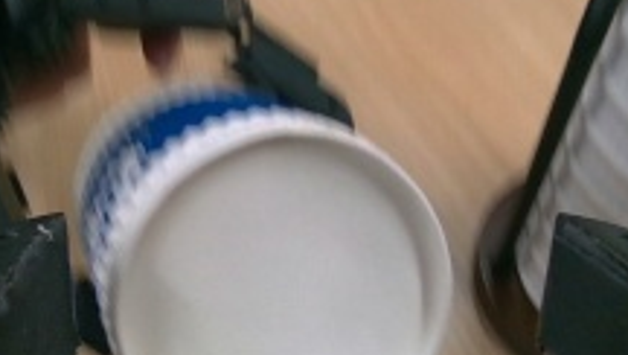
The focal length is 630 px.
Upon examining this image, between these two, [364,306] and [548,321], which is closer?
[548,321]

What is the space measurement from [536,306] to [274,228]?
5.47 inches

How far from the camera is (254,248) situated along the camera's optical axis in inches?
4.82

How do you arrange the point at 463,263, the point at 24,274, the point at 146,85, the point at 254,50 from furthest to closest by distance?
the point at 146,85 → the point at 463,263 → the point at 254,50 → the point at 24,274

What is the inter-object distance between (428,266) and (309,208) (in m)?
0.029

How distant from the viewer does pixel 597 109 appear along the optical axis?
175mm

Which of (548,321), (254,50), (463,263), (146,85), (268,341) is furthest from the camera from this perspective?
(146,85)

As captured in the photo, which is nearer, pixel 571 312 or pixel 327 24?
pixel 571 312

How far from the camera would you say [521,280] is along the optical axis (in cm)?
23.4

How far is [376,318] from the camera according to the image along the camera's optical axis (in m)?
0.132

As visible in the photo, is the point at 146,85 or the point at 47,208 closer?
the point at 47,208

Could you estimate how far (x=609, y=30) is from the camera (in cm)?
16.1

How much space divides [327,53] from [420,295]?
22.8 cm

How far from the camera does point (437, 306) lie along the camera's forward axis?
0.442 ft

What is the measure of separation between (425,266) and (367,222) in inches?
0.64

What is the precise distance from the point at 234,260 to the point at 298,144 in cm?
2.6

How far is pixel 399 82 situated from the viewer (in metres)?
0.325

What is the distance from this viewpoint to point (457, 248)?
0.853 ft

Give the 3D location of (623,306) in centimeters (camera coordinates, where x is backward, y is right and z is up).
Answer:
(-7.9, 3.7, -1.6)

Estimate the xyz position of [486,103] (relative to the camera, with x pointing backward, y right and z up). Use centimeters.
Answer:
(-31.5, 8.2, 3.5)

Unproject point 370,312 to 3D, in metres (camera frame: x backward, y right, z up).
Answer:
(-0.132, 0.011, -0.028)

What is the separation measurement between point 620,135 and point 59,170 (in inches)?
9.20

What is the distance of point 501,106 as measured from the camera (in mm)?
313
